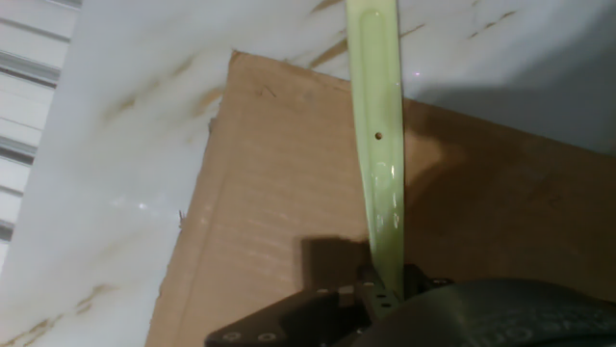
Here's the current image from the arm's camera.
pixel <89, 162> camera depth (meters)	0.240
distance from camera to pixel <541, 262> (meters)	0.230
lens-to-pixel <227, 171> distance (meters)	0.236
3D distance between pixel <541, 262> and pixel <416, 153> (meters)	0.087
measured depth of pixel <346, 106> (meters)	0.233
